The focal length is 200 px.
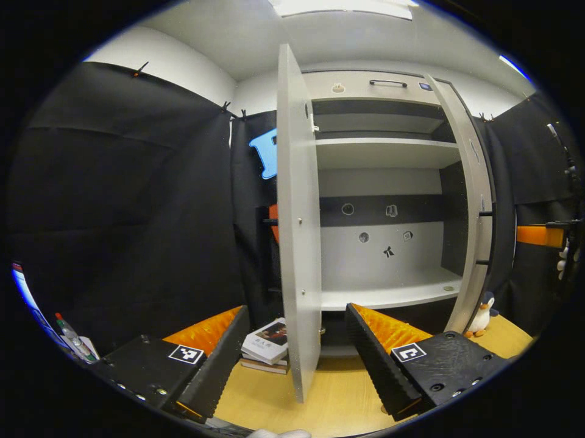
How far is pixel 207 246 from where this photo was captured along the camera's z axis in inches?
33.64

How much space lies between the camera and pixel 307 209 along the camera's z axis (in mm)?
264

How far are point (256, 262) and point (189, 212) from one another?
484 millimetres

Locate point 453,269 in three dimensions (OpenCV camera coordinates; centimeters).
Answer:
(55.0, 19.3, 47.6)

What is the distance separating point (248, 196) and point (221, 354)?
0.997 meters

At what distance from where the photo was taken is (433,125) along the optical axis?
0.468 meters

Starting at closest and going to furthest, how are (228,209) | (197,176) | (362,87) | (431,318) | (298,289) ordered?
(298,289) < (362,87) < (431,318) < (197,176) < (228,209)

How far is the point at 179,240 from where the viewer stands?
721 millimetres

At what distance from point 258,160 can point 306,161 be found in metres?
0.824

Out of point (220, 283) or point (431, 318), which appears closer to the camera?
point (431, 318)

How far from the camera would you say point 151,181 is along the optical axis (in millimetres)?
604

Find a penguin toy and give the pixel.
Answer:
(482, 314)

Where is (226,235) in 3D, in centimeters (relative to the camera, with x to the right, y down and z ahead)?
(-34.4, 9.5, 98.0)

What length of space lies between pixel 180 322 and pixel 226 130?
3.820 feet

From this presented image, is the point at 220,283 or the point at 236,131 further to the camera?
the point at 236,131

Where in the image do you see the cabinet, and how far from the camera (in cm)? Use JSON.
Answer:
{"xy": [388, 201], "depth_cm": 62.8}

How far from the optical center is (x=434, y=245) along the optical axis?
1.933ft

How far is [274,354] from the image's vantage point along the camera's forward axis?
492 millimetres

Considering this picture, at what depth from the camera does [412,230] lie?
61.0 cm
